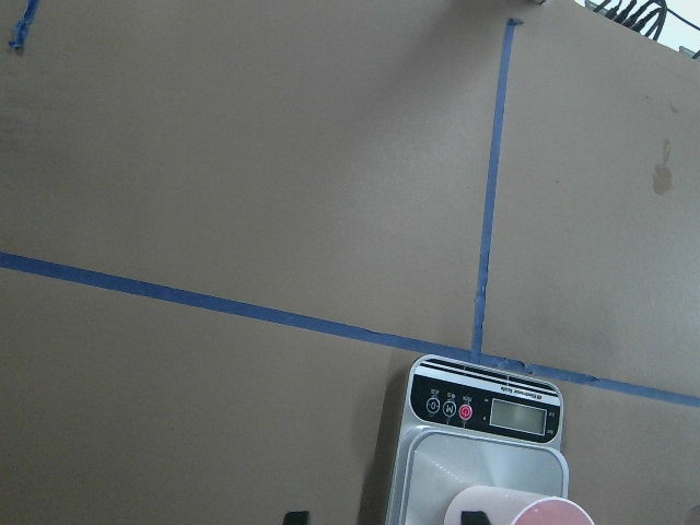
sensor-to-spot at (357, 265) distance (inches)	16
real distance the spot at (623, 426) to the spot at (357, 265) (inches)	12
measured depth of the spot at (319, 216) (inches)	16
